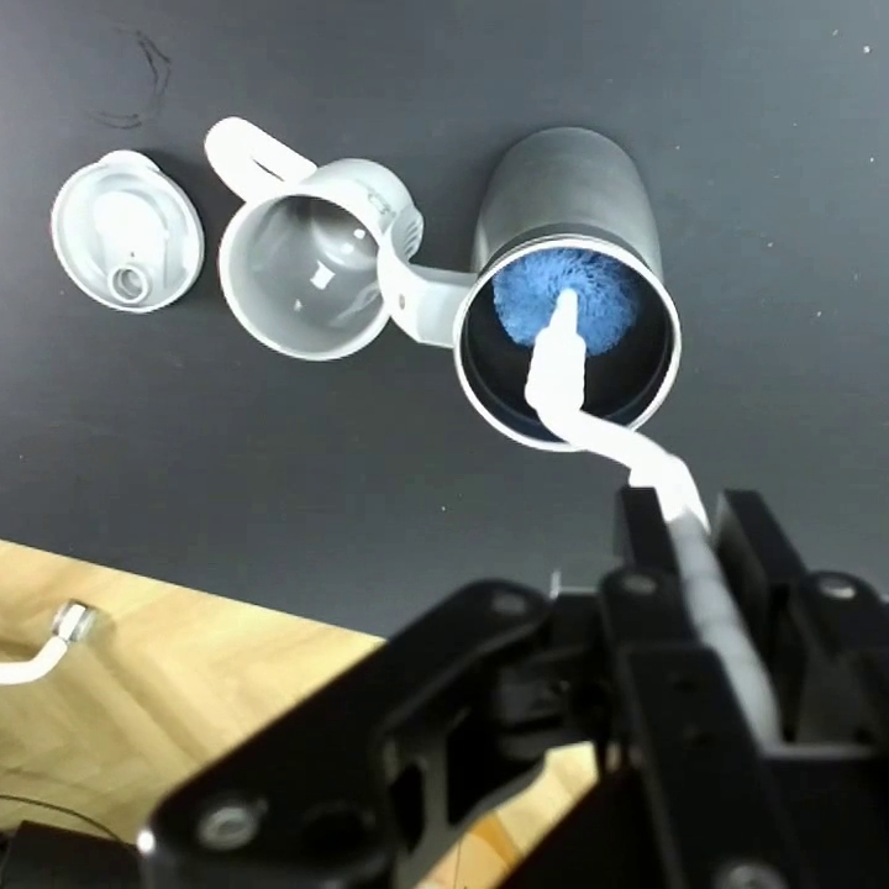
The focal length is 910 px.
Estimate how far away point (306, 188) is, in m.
0.42
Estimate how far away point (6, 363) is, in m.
0.59
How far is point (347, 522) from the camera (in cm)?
64.5
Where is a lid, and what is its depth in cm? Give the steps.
Location: (125, 224)
Edges: (77, 284), (176, 185)
Span in the image = √((176 - 77)² + (284 - 185)²) = 140 px
Physical span ≈ 8.7 cm
Depth = focal length × physical span / span in the image = 910 × 8.7 / 140 = 56.5 cm
